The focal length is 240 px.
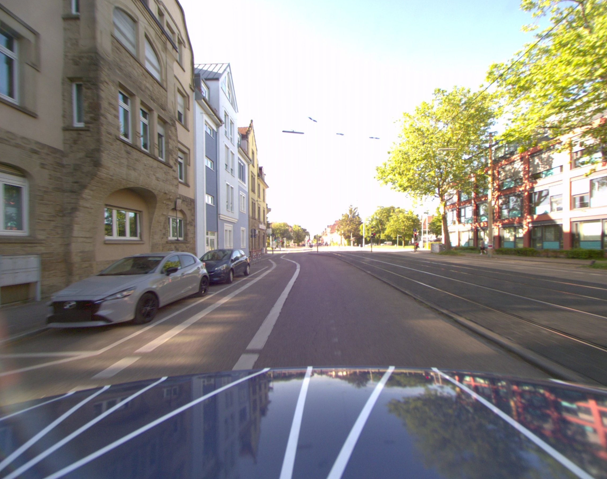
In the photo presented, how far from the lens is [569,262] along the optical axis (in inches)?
605

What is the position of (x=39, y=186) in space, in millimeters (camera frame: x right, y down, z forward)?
(-7700, -1528, 7324)

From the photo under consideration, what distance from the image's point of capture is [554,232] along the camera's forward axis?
20.9 meters

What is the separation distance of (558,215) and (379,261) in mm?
16182

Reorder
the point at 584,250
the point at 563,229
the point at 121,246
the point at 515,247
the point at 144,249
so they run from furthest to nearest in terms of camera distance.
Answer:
the point at 515,247
the point at 563,229
the point at 584,250
the point at 144,249
the point at 121,246

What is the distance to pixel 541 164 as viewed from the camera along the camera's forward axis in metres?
21.6

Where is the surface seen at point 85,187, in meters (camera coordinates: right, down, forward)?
(-6.91, -1.63, 7.91)

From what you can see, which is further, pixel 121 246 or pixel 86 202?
pixel 121 246

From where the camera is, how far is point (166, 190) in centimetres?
1155

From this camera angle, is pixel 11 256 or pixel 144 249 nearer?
pixel 11 256

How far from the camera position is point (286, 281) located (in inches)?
431

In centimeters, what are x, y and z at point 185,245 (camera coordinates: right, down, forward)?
(-729, 39, 1515)

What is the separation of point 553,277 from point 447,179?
850 inches

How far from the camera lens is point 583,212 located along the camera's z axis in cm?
1801

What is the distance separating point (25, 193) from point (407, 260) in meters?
20.0

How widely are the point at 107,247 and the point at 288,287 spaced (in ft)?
22.7

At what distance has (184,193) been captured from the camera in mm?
15236

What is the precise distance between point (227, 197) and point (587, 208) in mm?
28483

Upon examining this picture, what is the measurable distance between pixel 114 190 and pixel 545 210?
31.2m

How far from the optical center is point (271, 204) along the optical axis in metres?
42.5

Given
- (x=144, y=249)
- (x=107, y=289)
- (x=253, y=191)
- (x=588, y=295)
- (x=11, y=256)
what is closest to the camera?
(x=107, y=289)

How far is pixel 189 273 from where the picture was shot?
707 cm

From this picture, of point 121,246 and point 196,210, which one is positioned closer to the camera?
point 121,246
